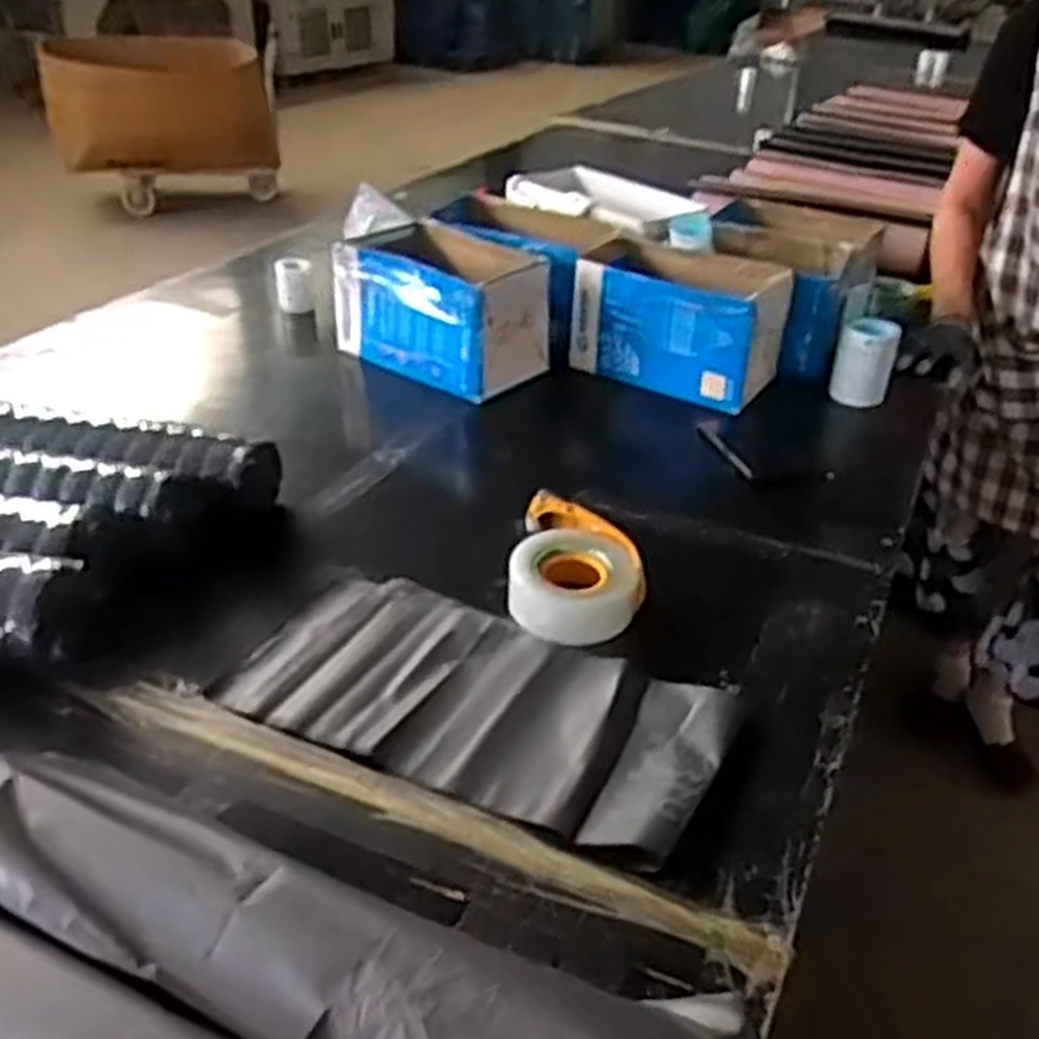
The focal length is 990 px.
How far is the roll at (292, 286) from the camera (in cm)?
153.6
